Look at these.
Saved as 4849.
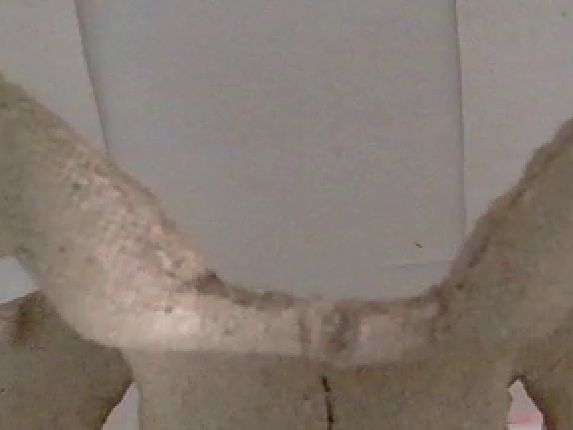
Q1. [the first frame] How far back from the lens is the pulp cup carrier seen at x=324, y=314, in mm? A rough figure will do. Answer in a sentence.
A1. The image puts the pulp cup carrier seen at x=324, y=314 at a depth of 63 millimeters.

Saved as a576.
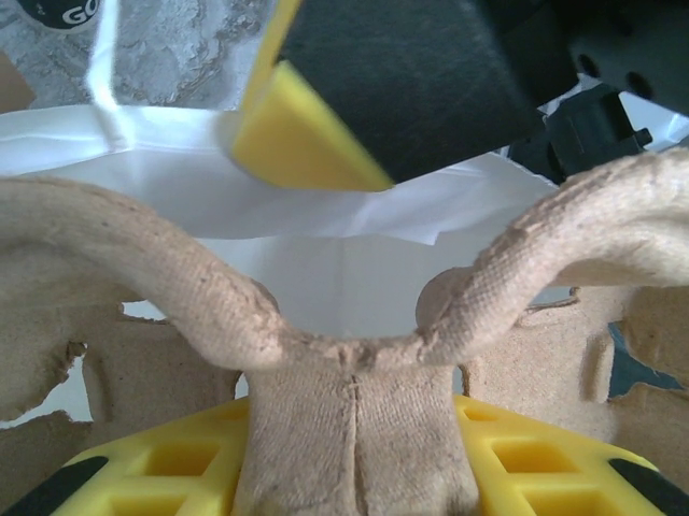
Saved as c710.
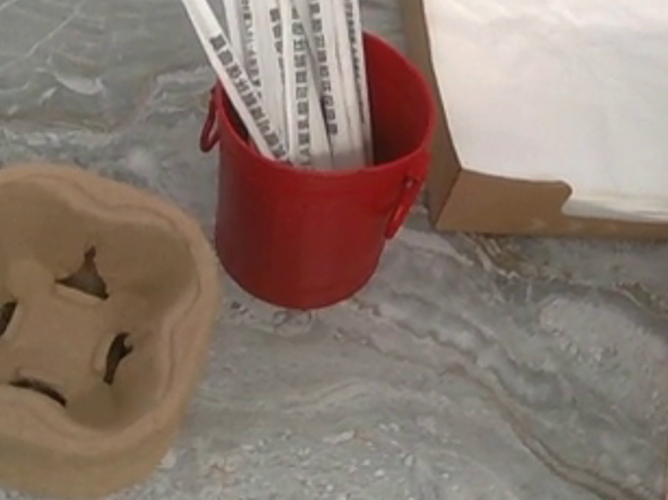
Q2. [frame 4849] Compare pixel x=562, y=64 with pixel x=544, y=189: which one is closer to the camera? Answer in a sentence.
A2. Out of pixel x=562, y=64 and pixel x=544, y=189, closest to the camera is pixel x=544, y=189.

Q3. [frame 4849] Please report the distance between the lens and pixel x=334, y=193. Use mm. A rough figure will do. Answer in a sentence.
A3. The distance between the lens and pixel x=334, y=193 is 157 millimeters.

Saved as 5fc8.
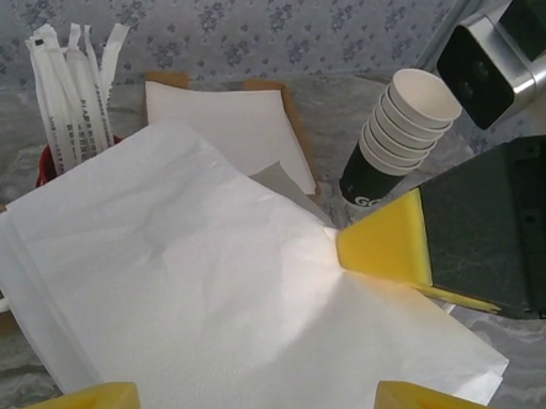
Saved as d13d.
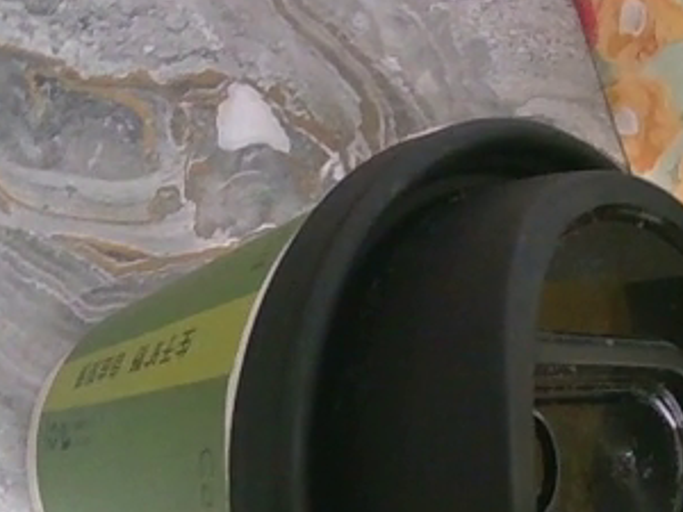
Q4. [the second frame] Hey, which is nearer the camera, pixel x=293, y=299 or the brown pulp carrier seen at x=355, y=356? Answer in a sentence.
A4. Comparing pixel x=293, y=299 with the brown pulp carrier seen at x=355, y=356, the nearer to the camera is the brown pulp carrier seen at x=355, y=356.

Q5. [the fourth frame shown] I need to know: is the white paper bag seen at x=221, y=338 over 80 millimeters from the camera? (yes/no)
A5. yes

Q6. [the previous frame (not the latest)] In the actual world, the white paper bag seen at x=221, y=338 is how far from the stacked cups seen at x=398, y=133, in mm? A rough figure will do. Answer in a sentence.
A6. Measured in 3D, the distance from the white paper bag seen at x=221, y=338 to the stacked cups seen at x=398, y=133 is 473 millimeters.

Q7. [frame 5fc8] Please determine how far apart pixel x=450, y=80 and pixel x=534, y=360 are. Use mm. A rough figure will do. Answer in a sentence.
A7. distance from pixel x=450, y=80 to pixel x=534, y=360 is roughly 547 millimeters

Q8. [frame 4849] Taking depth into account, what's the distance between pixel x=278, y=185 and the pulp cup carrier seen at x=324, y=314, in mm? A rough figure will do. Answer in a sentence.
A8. The estimated distance from the pulp cup carrier seen at x=324, y=314 to pixel x=278, y=185 is 94 millimeters.

